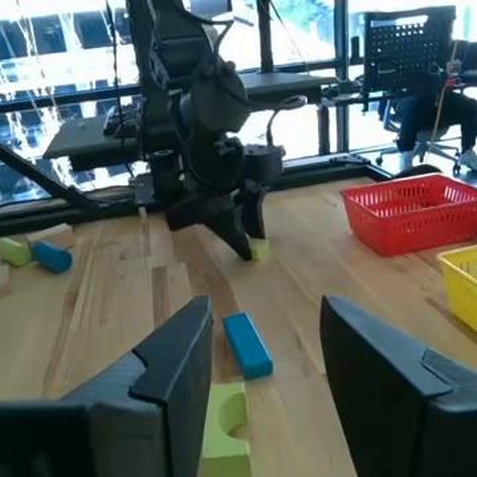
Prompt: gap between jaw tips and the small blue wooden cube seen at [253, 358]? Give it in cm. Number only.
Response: 25.0

